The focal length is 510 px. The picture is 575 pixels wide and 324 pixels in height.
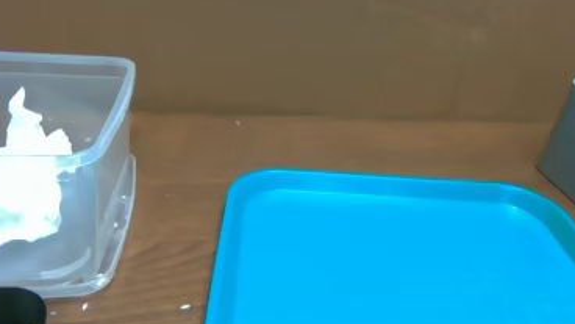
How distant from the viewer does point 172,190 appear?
45.8 centimetres

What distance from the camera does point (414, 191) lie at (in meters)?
0.479

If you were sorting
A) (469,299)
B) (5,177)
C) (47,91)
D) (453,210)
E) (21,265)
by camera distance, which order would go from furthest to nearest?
(453,210)
(47,91)
(469,299)
(21,265)
(5,177)

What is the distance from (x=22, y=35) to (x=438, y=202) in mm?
466

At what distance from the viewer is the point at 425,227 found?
1.429 feet

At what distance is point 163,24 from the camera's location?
1.850 feet

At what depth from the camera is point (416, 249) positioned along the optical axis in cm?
40.6

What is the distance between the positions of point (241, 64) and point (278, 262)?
0.290 m

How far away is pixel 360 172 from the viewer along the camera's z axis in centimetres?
51.7

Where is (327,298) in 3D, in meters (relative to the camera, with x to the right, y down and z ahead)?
(0.028, 0.094, 0.349)

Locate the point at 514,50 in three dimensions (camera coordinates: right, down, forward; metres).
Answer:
(0.284, -0.138, 0.626)

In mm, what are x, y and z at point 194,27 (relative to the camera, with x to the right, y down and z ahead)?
(-102, -148, 569)

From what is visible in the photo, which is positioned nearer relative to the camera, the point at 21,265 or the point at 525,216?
the point at 21,265

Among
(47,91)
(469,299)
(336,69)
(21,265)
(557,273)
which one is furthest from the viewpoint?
(336,69)

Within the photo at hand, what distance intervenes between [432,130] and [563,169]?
0.522 feet

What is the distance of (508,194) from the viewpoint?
477 millimetres

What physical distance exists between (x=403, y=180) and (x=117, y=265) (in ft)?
0.866

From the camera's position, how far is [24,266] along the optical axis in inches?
12.71

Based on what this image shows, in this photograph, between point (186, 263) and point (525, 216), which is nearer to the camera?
point (186, 263)

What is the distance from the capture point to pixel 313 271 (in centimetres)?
37.3

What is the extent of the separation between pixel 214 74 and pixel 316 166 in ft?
0.572

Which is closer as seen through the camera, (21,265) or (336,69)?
(21,265)

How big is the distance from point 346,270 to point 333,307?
0.041m
